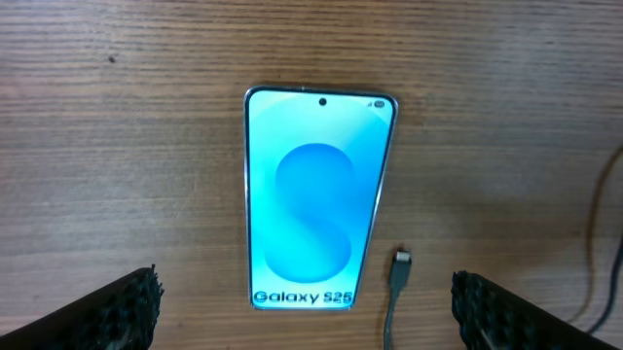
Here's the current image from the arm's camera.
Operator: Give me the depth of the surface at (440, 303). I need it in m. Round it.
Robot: Close to 0.23 m.
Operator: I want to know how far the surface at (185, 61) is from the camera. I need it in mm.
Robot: 137 mm or so.
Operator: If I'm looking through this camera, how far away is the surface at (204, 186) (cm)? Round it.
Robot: The camera is 17 cm from the surface at (204, 186).
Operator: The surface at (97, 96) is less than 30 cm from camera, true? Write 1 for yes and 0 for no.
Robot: 1
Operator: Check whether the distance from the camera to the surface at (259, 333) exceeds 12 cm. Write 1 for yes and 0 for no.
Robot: 1
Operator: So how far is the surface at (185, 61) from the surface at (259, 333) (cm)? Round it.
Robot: approx 19 cm
